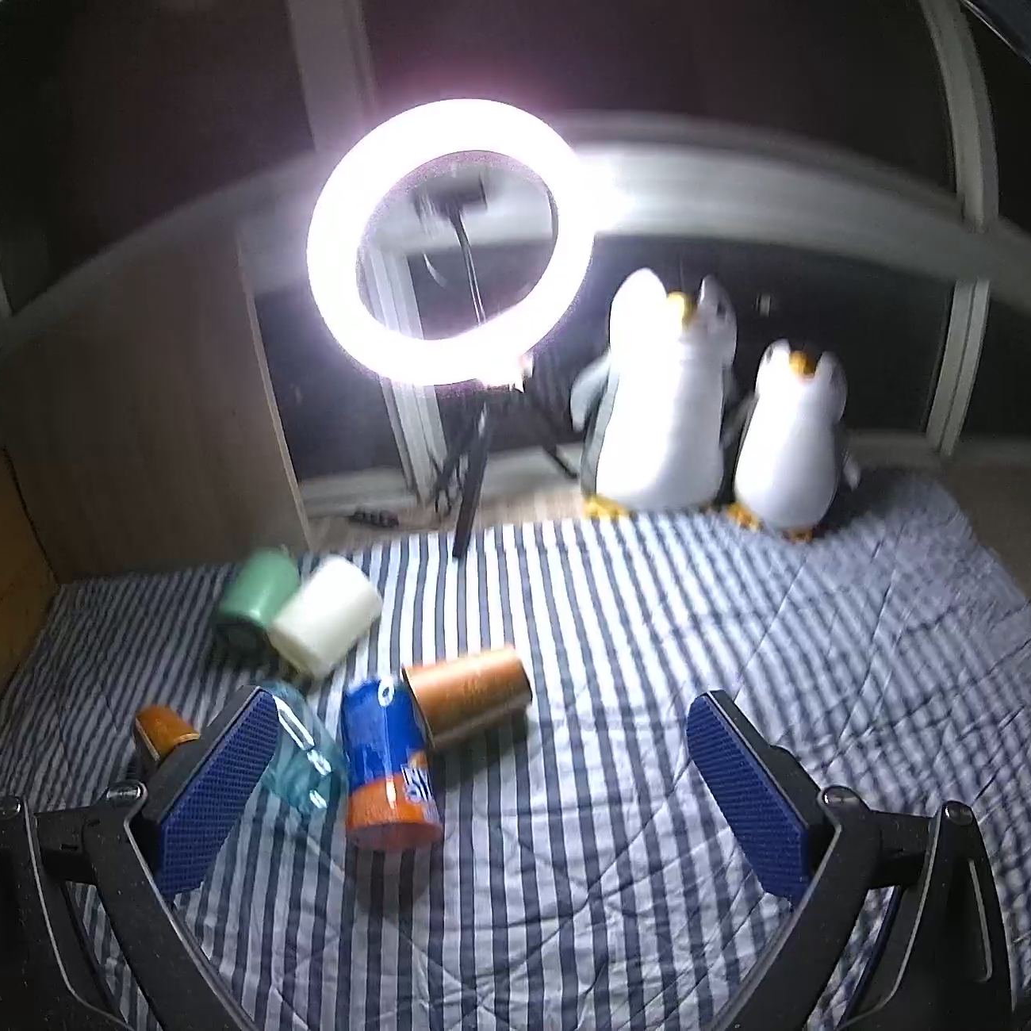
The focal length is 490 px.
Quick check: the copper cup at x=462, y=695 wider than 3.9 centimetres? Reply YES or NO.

YES.

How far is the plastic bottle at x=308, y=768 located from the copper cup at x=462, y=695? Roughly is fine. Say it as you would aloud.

Thirteen centimetres.

